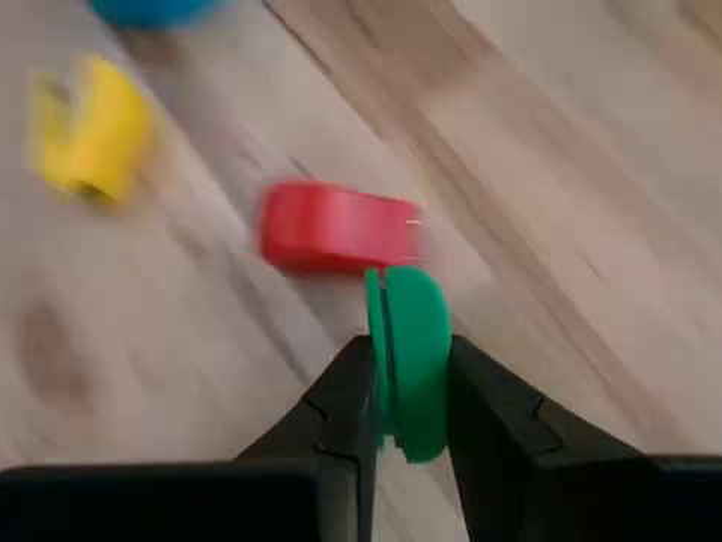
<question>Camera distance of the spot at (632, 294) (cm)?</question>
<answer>12 cm</answer>
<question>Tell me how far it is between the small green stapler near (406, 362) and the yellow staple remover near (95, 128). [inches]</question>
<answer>4 in</answer>
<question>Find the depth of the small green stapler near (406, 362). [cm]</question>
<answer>9 cm</answer>
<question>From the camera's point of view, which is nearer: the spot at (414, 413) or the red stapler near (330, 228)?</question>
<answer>the spot at (414, 413)</answer>
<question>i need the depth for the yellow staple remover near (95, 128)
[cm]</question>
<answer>13 cm</answer>
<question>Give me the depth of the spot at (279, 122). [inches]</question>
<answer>6 in</answer>
